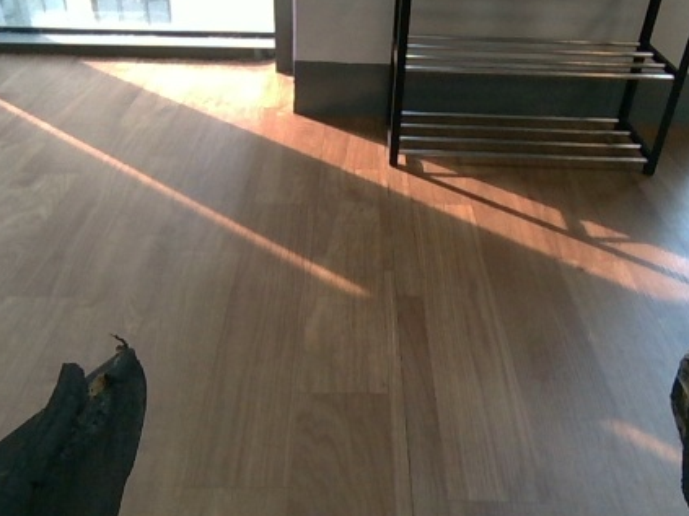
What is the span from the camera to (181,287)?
903mm

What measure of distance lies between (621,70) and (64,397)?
1.381m

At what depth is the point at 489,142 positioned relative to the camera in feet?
4.160

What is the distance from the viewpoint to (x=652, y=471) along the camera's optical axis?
669 millimetres

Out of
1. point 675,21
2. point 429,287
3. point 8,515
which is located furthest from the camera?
point 675,21

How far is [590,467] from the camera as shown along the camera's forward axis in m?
0.674

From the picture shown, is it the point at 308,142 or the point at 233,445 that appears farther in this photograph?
the point at 308,142

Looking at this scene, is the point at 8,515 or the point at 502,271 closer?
the point at 8,515

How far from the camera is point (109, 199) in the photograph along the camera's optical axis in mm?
1098

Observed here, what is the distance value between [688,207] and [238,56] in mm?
1085

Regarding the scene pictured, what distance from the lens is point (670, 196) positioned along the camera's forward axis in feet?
3.683

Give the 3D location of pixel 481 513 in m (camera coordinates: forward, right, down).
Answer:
(0.631, 0.132, 0.245)

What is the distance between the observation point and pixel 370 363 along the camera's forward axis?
78.8cm

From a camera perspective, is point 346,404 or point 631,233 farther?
point 631,233

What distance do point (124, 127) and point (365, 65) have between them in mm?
515

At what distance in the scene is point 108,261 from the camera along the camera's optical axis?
37.45 inches

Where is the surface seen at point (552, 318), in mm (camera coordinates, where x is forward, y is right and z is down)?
(858, 274, 79)

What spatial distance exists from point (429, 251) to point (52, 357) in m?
0.534

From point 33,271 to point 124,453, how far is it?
933 mm

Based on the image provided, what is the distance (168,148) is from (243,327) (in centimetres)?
56.4

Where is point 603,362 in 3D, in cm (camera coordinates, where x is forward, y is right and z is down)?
(79.6, 31.6, 12.7)

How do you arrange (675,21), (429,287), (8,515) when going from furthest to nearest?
(675,21)
(429,287)
(8,515)

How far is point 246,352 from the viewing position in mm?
801
